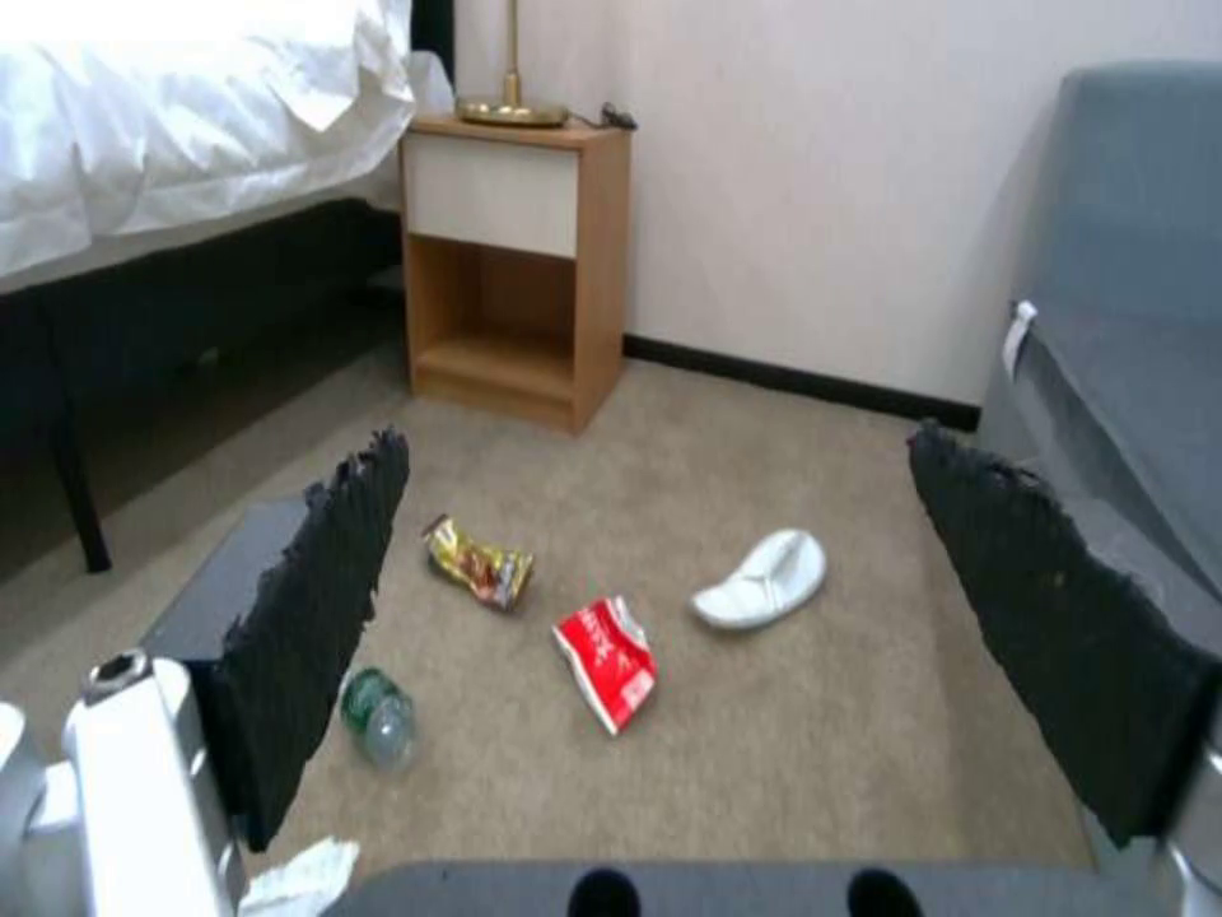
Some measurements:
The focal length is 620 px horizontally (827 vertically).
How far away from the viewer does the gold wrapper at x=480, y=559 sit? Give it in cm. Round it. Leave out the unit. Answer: 92
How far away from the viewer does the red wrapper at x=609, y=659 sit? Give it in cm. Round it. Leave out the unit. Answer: 79
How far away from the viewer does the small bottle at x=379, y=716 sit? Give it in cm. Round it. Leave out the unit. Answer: 66
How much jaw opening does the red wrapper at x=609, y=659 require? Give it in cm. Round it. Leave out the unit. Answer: 10
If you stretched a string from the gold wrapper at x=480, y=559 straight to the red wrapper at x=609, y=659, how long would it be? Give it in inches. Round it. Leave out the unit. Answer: 10
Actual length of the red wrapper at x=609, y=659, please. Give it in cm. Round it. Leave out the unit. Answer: 15
